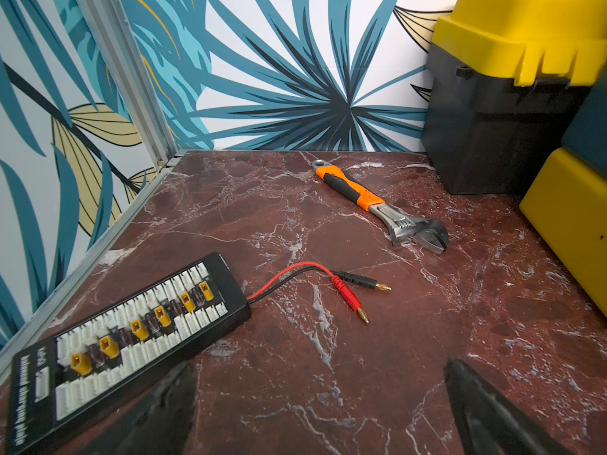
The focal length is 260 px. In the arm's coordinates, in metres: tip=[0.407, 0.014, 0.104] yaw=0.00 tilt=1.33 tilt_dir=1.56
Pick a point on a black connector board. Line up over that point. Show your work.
Black connector board: pixel (91, 365)
Spot straight below the gripper: (316, 438)
Gap right in the picture ≈ -0.150 m
Gap up in the picture ≈ 0.033 m
Picture right, in the arm's axes = (cos(yaw), sin(yaw)) = (cos(0.00), sin(0.00)) = (1.000, 0.000)
Picture up, in the arm's axes = (-sin(yaw), cos(yaw)) = (0.000, 1.000)
Move = gap right × picture right + gap up × picture up = -0.150 × (1.000, 0.000) + 0.033 × (0.000, 1.000) = (-0.150, 0.033) m
Target = tip + move = (0.407, 0.014) + (-0.150, 0.033) = (0.257, 0.047) m
Length of the move = √((-0.150)² + 0.033²) = 0.154 m
Lined up before the move (within 0.02 m)? 0.154 ≥ 0.02, so no
